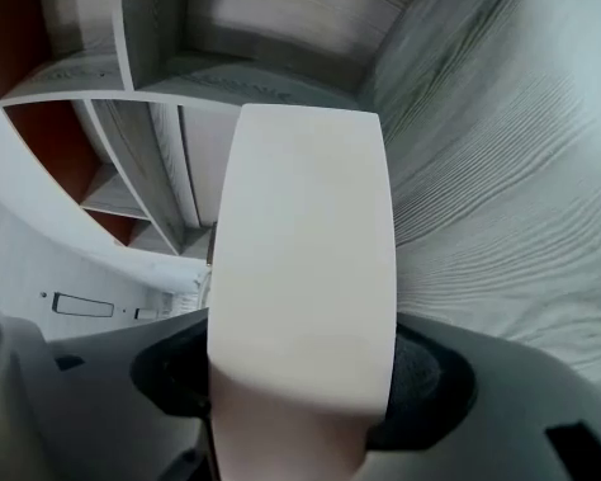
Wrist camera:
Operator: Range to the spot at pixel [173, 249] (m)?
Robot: About 0.543 m.
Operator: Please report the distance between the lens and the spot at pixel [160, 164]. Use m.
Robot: About 0.328 m.
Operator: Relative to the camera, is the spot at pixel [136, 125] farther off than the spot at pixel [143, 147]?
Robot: Nope.
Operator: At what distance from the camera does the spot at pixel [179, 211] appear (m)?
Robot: About 0.528 m.
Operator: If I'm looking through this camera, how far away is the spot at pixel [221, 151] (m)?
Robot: About 0.351 m.
